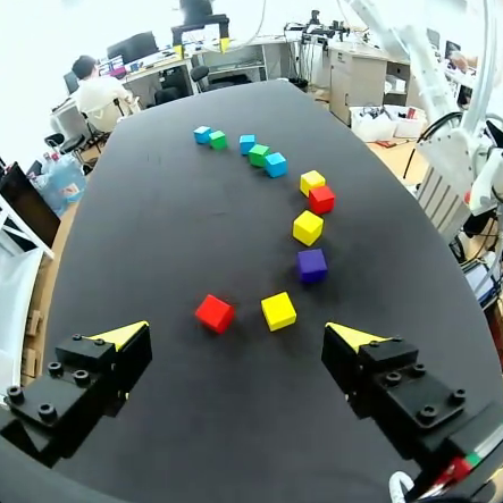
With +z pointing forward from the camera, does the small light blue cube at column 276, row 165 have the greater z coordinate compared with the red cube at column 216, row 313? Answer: Yes
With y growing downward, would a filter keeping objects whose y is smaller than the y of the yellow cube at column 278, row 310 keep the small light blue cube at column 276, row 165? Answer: Yes
